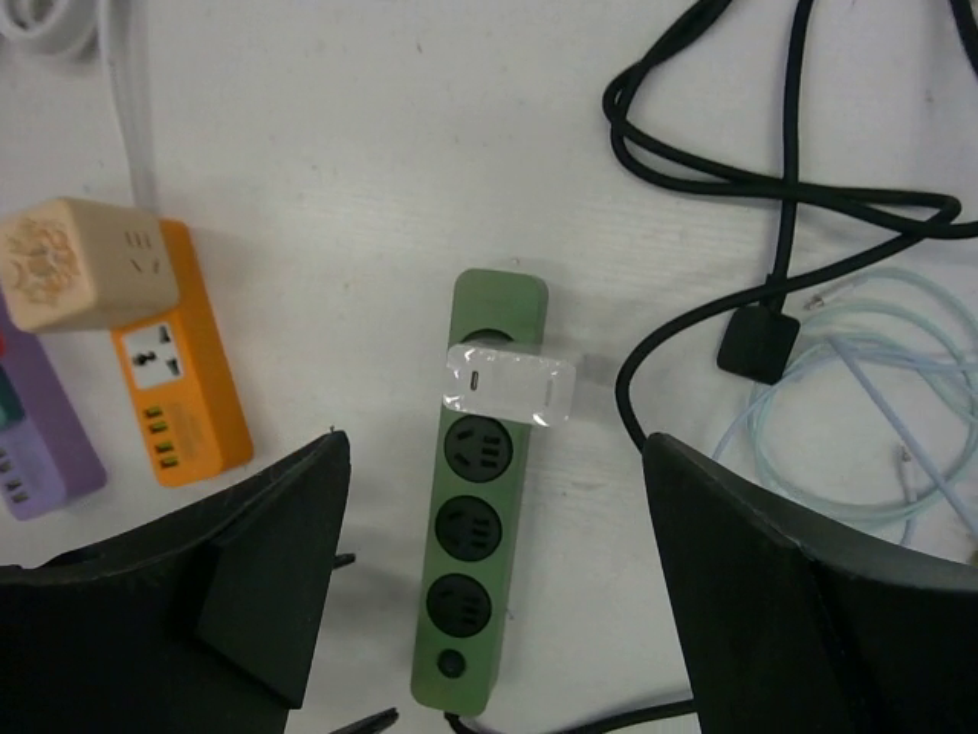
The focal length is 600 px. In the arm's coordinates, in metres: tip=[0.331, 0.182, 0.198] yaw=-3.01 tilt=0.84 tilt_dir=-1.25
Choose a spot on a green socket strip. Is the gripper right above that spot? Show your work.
Green socket strip: pixel (480, 457)
Going straight down, the gripper lands at: (548, 406)
Error right in the image: about -0.044 m
Error up in the image: about -0.035 m
Image right, in the arm's axes = (cos(yaw), sin(yaw)) = (cos(-3.01), sin(-3.01)) = (-0.991, -0.131)
Image up, in the arm's axes = (-sin(yaw), cos(yaw)) = (0.131, -0.991)
Move = error right * image right + error up * image up = -0.044 * (-0.991, -0.131) + (-0.035) * (0.131, -0.991) = (0.039, 0.040) m
Target = tip + move = (0.331, 0.182) + (0.039, 0.040) = (0.370, 0.222) m
Distance to move = sqrt(0.039^2 + 0.040^2) = 0.056 m
Lined up (within 0.02 m)? 0.056 >= 0.02, so no
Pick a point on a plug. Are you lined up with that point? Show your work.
Plug: pixel (758, 337)
Going straight down, the gripper lands at: (548, 406)
Error right in the image: about 0.092 m
Error up in the image: about 0.029 m
Image right, in the arm's axes = (cos(yaw), sin(yaw)) = (cos(-3.01), sin(-3.01)) = (-0.991, -0.131)
Image up, in the arm's axes = (-sin(yaw), cos(yaw)) = (0.131, -0.991)
Move = error right * image right + error up * image up = 0.092 * (-0.991, -0.131) + 0.029 * (0.131, -0.991) = (-0.087, -0.041) m
Target = tip + move = (0.331, 0.182) + (-0.087, -0.041) = (0.244, 0.141) m
Distance to move = sqrt((-0.087)^2 + (-0.041)^2) = 0.096 m
Lined up (within 0.02 m)? 0.096 >= 0.02, so no
